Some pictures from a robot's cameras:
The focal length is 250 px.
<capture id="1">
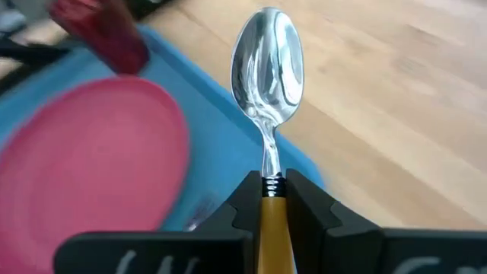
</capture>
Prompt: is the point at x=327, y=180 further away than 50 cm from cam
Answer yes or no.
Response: no

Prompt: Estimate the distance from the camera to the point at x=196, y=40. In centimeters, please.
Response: Depth: 38.8 cm.

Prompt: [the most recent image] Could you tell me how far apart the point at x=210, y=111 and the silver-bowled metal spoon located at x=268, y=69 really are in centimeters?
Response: About 21.1 cm apart.

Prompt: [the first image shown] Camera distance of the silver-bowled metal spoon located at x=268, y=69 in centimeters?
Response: Somewhere near 11.5 cm.

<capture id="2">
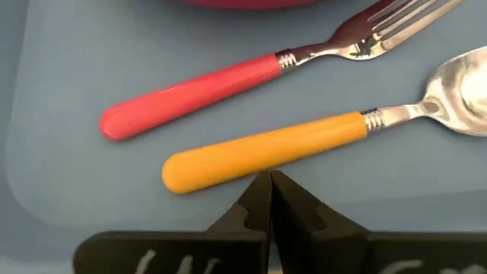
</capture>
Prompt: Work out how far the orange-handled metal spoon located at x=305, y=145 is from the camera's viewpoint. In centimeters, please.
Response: The depth is 10.6 cm.

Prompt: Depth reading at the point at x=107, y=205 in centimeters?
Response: About 11.5 cm from the camera.

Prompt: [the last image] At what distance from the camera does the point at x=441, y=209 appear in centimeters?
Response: About 10.2 cm from the camera.

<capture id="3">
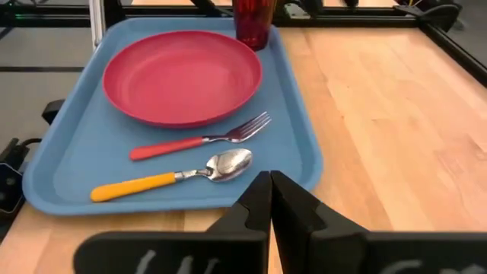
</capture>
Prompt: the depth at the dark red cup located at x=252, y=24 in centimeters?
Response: Close to 45.5 cm.

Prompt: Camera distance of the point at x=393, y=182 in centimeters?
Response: Maybe 31.0 cm.

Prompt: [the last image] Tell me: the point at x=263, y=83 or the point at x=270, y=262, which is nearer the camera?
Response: Closer: the point at x=270, y=262

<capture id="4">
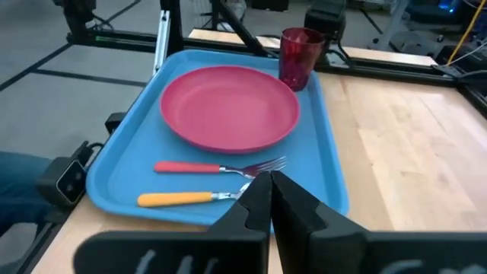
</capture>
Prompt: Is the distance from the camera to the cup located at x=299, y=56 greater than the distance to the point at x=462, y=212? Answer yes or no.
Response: yes

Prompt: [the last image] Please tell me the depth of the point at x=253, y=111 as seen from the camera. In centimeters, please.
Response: Roughly 47.0 cm from the viewpoint.

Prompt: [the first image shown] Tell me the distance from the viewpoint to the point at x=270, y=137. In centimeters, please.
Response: 10.8 cm, roughly.

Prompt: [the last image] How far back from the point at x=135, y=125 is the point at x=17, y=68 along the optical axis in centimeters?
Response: 173.2 cm more distance.

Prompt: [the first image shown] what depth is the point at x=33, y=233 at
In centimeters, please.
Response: That's 26.5 cm.

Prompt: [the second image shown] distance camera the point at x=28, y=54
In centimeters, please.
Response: The camera is 13.8 cm from the point at x=28, y=54.

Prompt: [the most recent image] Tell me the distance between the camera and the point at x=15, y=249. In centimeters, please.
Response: It's about 101.9 cm away.

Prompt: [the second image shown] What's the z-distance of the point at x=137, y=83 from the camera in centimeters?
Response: Somewhere near 12.9 cm.

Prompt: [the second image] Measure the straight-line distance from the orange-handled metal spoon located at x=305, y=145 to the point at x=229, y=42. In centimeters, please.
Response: Estimated: 6.8 cm.

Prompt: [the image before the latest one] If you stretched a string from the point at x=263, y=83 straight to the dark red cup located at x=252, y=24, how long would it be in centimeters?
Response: Estimated: 12.2 cm.

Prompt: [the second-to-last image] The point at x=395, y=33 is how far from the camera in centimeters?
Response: About 57.3 cm from the camera.

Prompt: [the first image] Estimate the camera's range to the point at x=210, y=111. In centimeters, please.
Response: Somewhere near 31.8 cm.

